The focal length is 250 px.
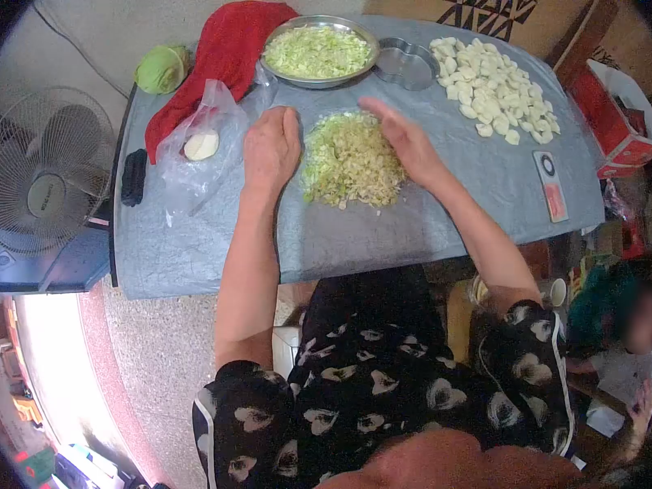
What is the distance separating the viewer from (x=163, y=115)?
0.33 m

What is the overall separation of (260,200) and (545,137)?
0.63 metres

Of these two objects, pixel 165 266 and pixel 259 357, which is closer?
pixel 259 357

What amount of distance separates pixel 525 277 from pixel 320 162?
13.92 inches

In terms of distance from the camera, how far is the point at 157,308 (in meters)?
1.07

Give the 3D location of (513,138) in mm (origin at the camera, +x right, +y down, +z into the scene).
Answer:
(382, -218, 372)

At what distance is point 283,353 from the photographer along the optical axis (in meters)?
0.63

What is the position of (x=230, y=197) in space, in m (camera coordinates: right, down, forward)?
(-0.149, -0.072, 0.364)

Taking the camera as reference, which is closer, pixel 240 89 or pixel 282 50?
pixel 282 50

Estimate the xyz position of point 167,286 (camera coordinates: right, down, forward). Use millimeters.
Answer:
(-271, 72, 361)

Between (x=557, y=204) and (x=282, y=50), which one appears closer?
(x=282, y=50)

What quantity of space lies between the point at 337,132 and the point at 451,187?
0.18m

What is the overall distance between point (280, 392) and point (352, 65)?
0.51 metres

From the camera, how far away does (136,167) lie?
1.174 feet

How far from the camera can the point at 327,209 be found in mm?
368

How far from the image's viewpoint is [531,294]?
27.9cm

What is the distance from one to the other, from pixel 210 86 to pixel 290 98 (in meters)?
0.18

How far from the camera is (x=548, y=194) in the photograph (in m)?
0.36

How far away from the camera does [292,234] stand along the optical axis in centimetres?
36.6

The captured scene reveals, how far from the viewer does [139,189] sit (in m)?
0.36

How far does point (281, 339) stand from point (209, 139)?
532 millimetres
